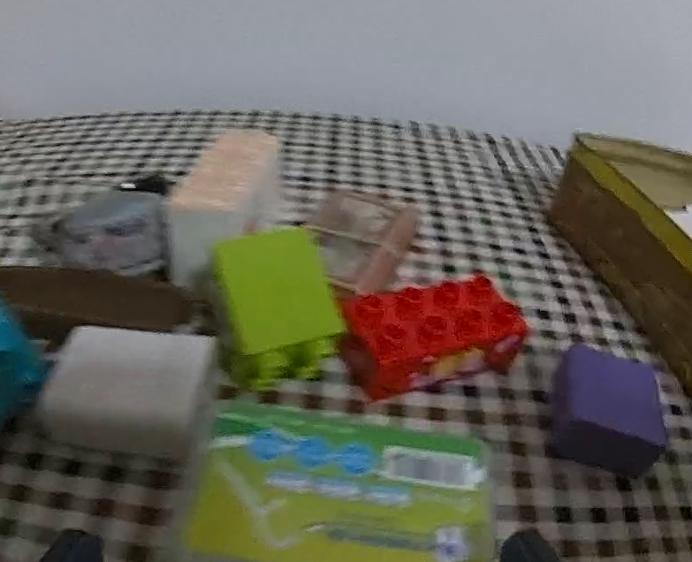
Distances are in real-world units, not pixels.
* **line length the spot at (431, 165) to the spot at (253, 558):** 0.280 m.
* **the spot at (298, 258) distance to camera:** 0.173 m.
* **the spot at (521, 343) or the spot at (253, 558) in front:** The spot at (253, 558).
* **depth to the spot at (210, 450):** 0.124 m.
* **viewer distance to the spot at (539, 178):** 0.354 m.
* **the spot at (102, 87) depth estimate:** 0.363 m.
